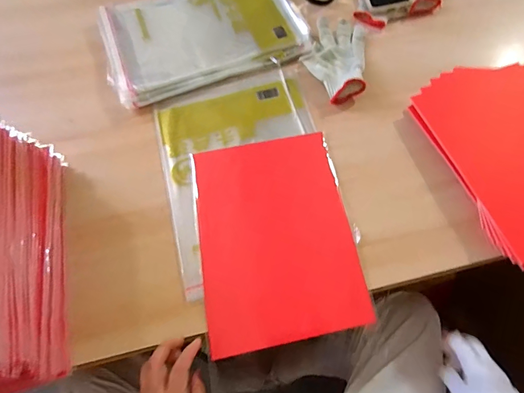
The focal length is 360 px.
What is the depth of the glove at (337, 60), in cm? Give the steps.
Opposite edges: (338, 21), (338, 104)
True size ≈ 14.9 cm
Size in pixels = 104 - 21 = 83 px
Distance = focal length * true size / size in pixels = 360 * 14.9 / 83 = 64.6 cm
